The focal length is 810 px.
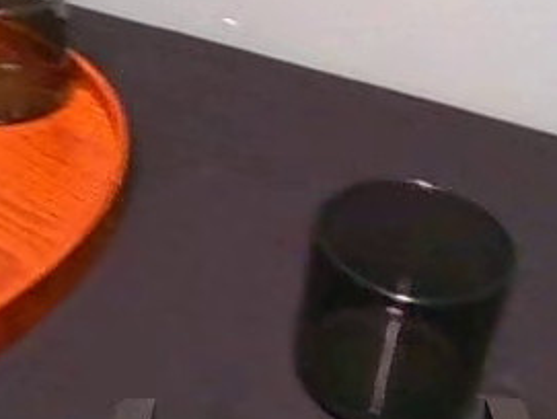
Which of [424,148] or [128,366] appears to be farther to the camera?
[424,148]

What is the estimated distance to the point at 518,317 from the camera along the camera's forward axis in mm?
317

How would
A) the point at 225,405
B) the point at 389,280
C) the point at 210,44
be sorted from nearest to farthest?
the point at 225,405, the point at 389,280, the point at 210,44

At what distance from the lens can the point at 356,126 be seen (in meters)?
0.436

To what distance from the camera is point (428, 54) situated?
46.9 cm

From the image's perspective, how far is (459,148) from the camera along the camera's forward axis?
0.427m

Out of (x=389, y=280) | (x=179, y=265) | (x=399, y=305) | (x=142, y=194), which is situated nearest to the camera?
(x=399, y=305)

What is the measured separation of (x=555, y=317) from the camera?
1.048ft

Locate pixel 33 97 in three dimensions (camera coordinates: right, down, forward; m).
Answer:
(-0.119, -0.055, 0.395)

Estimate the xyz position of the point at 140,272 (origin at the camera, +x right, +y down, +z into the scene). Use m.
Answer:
(-0.054, 0.024, 0.320)

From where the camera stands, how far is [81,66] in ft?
1.414

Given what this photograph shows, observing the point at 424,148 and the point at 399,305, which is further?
the point at 424,148

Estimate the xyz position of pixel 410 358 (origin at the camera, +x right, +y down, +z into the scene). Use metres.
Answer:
(0.039, 0.044, 0.241)

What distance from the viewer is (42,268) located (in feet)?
0.942

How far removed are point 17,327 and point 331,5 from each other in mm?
284

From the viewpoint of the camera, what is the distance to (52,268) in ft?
0.947

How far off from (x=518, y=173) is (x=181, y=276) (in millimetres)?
190

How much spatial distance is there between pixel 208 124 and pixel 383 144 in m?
0.092

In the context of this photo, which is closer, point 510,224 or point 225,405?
point 225,405

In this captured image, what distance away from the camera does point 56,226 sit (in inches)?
13.13

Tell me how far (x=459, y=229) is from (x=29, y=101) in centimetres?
22.3

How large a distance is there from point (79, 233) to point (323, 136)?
16.1 centimetres

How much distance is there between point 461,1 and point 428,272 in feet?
0.689
